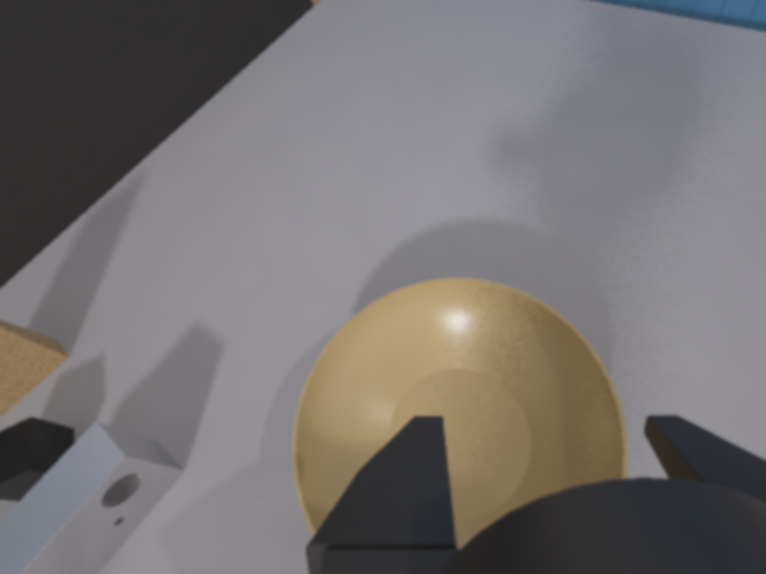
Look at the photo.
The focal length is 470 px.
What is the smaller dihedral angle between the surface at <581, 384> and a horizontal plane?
~49 deg
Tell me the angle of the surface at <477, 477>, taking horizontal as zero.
~0 deg
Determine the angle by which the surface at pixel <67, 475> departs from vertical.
~90 deg
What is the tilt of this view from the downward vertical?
~32 deg
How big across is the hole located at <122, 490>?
~2 centimetres
